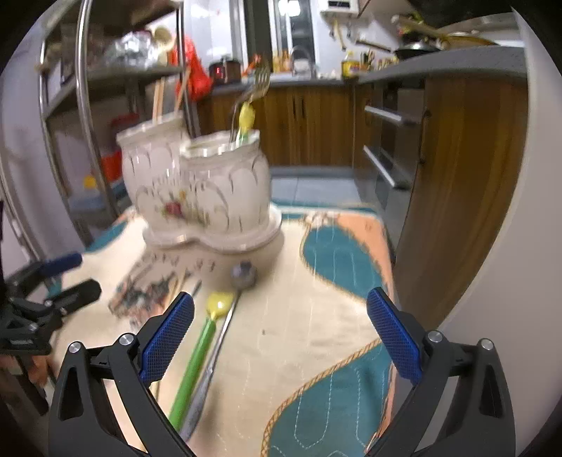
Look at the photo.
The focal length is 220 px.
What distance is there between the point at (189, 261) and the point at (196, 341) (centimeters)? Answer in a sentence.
The distance is about 10.4 cm.
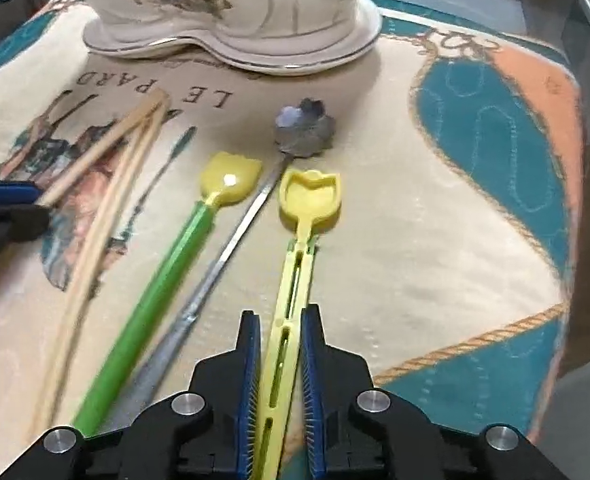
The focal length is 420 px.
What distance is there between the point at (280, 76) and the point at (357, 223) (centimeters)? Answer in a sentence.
The distance is about 10.1 cm.
